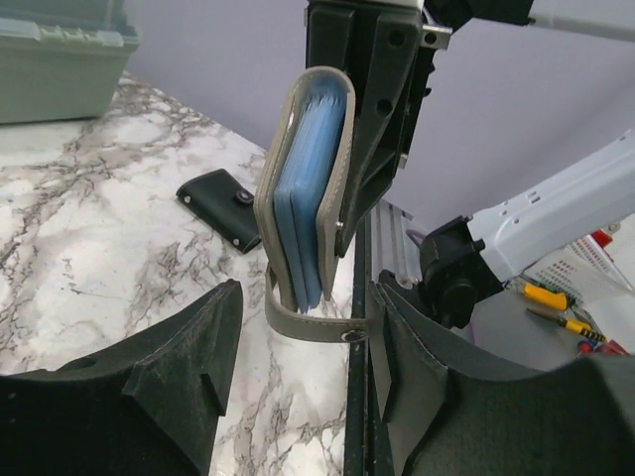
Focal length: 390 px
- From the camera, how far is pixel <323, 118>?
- 146 millimetres
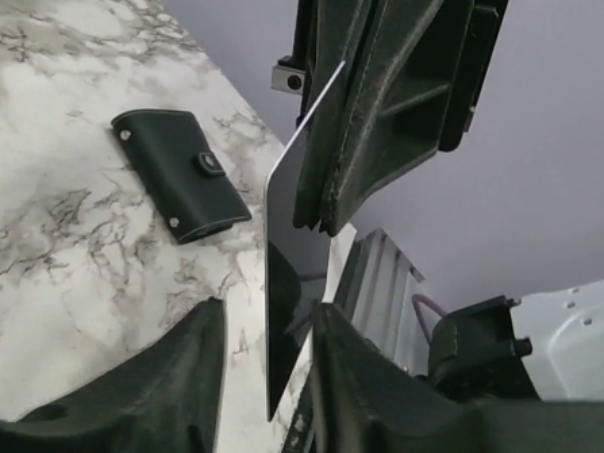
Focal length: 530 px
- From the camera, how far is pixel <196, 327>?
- 116 millimetres
